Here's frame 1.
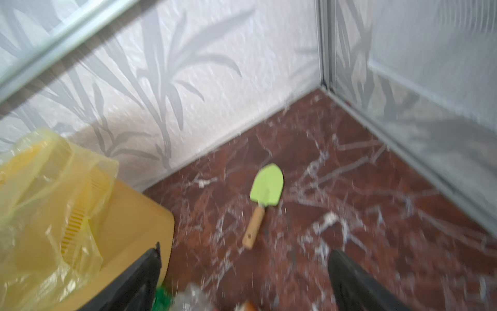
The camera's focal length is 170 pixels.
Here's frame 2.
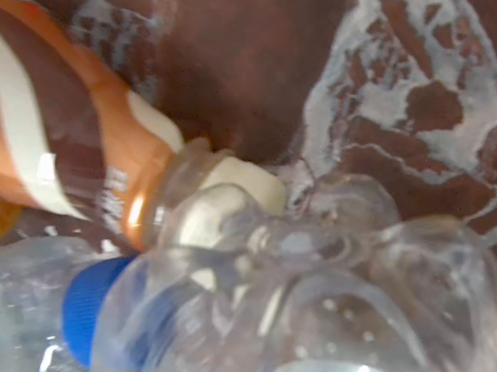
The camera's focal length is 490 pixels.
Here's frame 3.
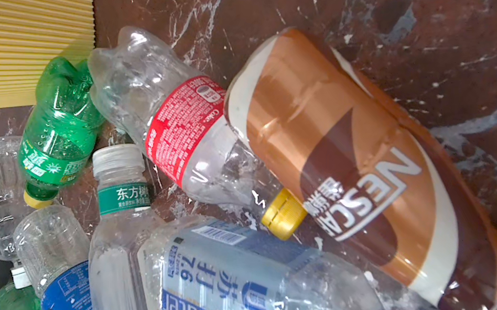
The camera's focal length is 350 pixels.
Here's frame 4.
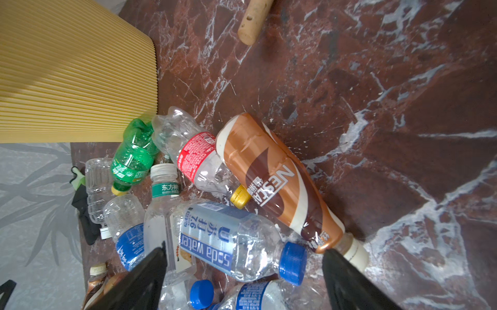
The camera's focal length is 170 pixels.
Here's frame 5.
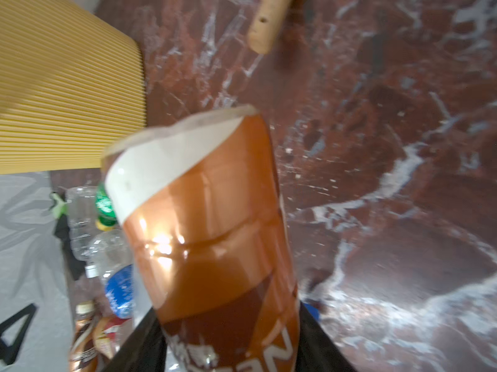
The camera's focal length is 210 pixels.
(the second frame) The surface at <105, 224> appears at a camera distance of 0.14 metres.
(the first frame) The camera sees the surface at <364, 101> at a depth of 0.44 metres.
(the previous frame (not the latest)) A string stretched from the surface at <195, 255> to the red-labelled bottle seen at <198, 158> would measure 0.11 metres.
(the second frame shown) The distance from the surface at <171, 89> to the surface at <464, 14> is 0.09 metres.
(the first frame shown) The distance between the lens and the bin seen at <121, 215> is 0.34 metres.
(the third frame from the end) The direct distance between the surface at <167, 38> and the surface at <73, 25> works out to 0.10 metres.
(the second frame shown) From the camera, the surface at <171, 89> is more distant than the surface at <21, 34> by 0.02 metres.
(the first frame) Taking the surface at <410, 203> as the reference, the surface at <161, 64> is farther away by 0.11 metres.
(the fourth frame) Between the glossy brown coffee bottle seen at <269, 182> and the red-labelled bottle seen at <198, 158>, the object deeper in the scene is the red-labelled bottle.
